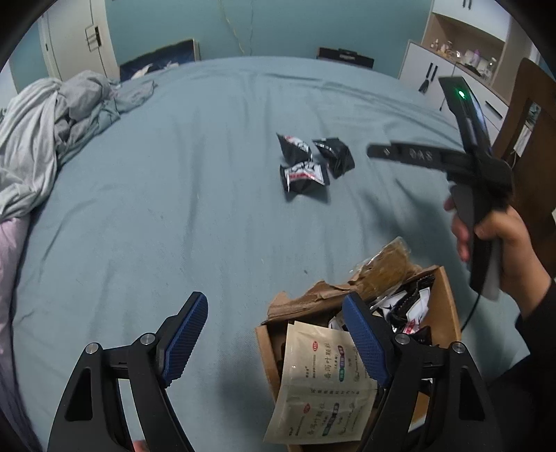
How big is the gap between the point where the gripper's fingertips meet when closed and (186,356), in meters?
0.068

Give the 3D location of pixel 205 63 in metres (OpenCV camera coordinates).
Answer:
(-0.266, -0.652, 0.580)

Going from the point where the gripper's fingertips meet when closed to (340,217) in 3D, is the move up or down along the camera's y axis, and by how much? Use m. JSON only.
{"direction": "up", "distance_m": 0.060}

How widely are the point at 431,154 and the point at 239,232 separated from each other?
21.6 centimetres

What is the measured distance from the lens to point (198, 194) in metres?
0.270

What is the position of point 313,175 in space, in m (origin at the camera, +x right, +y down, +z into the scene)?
(0.047, -0.077, 0.258)

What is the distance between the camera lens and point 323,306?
0.138m

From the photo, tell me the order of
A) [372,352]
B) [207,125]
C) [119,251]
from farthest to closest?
[207,125] → [119,251] → [372,352]

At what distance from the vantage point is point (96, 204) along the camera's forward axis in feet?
0.843

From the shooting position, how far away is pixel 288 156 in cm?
28.8

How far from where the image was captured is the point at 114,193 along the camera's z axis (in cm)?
26.7

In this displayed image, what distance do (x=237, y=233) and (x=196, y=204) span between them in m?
0.071

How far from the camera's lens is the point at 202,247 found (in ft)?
0.768

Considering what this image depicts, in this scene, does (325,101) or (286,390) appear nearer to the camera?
(286,390)

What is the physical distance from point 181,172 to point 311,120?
0.259m

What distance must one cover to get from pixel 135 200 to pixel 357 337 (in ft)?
1.039

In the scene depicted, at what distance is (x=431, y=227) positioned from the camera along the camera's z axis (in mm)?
266

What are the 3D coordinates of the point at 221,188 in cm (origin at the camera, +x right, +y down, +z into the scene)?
(-7.2, -6.5, 27.6)

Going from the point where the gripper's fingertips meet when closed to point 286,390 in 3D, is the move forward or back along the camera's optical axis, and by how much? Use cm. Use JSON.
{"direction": "back", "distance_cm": 2.3}

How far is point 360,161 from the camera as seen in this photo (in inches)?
12.64

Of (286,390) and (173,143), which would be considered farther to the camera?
(173,143)

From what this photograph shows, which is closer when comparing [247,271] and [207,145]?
[247,271]

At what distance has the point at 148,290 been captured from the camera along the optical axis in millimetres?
205

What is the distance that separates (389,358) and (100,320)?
282 mm

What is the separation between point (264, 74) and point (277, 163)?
0.418m

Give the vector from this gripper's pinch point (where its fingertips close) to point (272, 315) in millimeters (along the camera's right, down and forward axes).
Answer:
(-2, 16, 3)

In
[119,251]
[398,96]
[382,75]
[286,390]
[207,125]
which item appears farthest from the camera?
[382,75]
